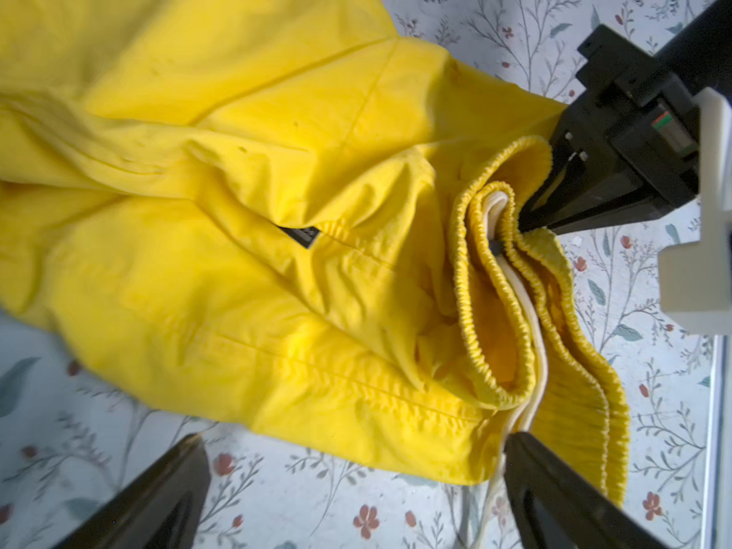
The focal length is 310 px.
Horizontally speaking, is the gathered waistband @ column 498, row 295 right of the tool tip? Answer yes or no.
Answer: yes
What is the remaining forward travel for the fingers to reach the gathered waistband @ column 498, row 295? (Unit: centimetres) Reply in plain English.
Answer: Approx. 8 cm.
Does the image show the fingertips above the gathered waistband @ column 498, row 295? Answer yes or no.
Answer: No.
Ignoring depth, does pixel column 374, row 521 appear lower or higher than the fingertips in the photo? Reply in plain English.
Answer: Pixel column 374, row 521 is lower in the photo.
